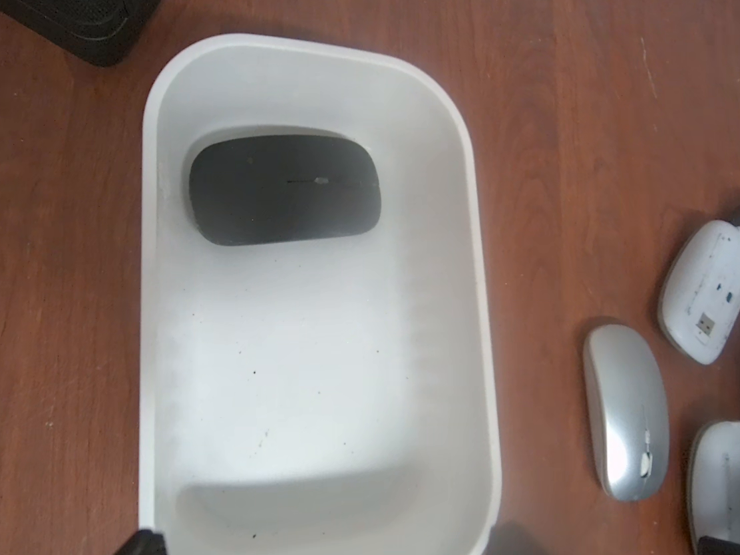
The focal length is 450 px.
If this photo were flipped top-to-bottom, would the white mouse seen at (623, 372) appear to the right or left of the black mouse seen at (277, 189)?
Right
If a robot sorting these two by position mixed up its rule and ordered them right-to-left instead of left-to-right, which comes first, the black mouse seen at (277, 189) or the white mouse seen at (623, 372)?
The white mouse
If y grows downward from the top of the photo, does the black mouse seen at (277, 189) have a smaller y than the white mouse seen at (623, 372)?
Yes
